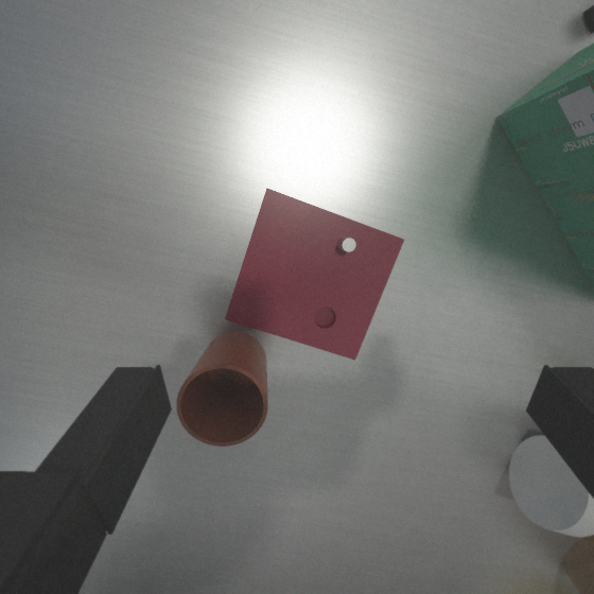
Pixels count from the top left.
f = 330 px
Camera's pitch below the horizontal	77 deg
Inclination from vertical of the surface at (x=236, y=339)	2 deg
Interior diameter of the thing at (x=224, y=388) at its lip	3.5 centimetres
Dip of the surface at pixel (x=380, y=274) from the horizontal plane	0 deg
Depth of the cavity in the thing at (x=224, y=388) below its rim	4.6 centimetres
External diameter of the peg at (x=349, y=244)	0.7 centimetres
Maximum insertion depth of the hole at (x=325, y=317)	0.5 centimetres
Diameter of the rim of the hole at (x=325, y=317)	1.2 centimetres
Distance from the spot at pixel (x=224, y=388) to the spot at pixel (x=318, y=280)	8.2 centimetres
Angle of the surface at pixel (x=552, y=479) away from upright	0 deg
